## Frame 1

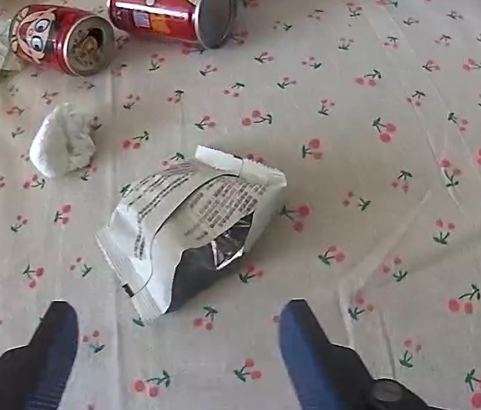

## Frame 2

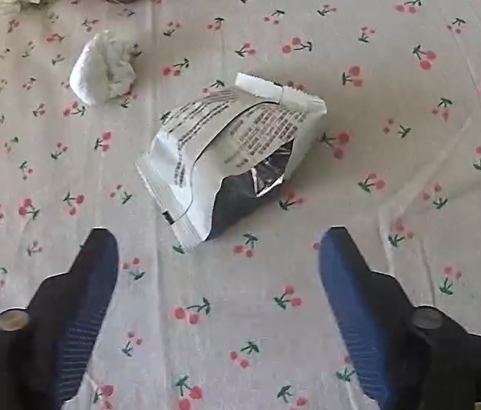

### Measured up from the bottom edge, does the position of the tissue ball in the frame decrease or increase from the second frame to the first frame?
decrease

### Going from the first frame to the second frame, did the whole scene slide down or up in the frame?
up

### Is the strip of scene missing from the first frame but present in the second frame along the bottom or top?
bottom

